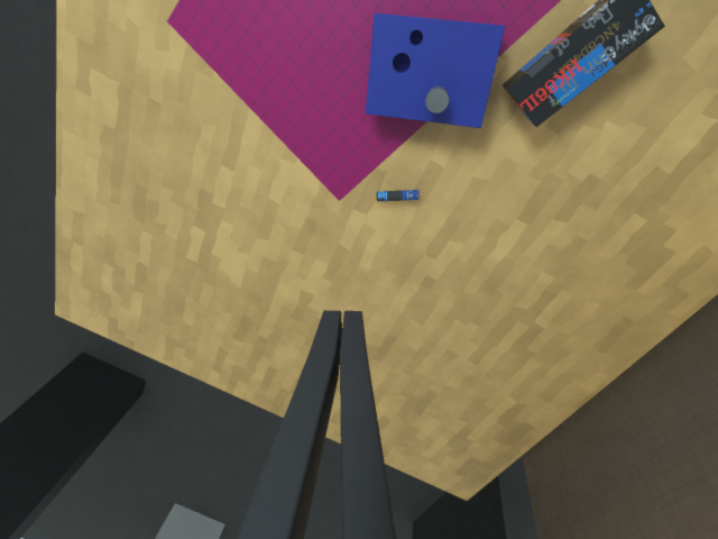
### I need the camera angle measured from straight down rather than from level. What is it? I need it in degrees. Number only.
32

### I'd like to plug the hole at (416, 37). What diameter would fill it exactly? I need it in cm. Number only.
1

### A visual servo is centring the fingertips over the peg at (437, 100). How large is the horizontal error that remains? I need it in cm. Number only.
4

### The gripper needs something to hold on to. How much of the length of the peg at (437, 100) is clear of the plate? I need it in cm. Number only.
2

